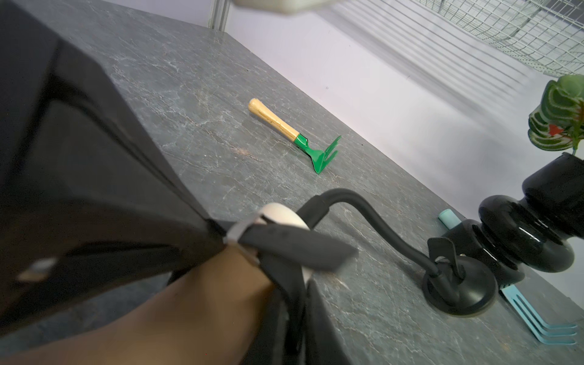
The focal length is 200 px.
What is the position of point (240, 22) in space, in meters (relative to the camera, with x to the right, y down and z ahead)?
(-0.157, -0.425, 0.599)

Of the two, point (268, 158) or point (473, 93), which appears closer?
point (268, 158)

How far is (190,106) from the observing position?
0.905 feet

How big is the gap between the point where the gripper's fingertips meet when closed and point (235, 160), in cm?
17.9

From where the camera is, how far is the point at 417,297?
23.0 centimetres

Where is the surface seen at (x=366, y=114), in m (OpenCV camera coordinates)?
(0.186, -0.151, 0.523)

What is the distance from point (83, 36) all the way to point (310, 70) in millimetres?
440

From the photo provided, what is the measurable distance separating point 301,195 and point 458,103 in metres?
0.426

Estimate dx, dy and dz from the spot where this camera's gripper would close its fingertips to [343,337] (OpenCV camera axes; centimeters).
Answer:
(3.9, 6.7, 6.6)

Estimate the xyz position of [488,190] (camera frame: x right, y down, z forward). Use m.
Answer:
(0.439, 0.027, 0.459)

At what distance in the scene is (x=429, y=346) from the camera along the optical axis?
0.634 feet

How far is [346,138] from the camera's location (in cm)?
47.7

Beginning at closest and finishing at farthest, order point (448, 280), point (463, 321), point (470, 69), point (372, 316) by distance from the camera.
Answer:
point (372, 316) < point (448, 280) < point (463, 321) < point (470, 69)

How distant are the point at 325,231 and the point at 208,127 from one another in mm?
189

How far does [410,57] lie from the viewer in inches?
17.82

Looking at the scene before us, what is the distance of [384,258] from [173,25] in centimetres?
59.4

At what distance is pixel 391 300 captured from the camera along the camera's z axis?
0.210m

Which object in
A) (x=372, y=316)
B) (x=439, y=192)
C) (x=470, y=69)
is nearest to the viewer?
(x=372, y=316)

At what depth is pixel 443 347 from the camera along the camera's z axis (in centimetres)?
20.0

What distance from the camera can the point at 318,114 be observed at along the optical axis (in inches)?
19.92

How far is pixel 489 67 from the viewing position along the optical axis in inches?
15.92

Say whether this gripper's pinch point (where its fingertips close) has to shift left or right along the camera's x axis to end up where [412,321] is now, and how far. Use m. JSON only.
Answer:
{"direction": "right", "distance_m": 0.118}

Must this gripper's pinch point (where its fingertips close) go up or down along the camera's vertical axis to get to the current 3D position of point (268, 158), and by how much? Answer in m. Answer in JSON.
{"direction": "up", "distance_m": 0.075}

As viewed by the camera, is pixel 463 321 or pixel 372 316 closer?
pixel 372 316

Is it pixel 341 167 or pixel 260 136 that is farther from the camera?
pixel 341 167

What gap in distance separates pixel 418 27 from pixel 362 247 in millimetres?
457

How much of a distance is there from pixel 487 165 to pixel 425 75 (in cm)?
23.1
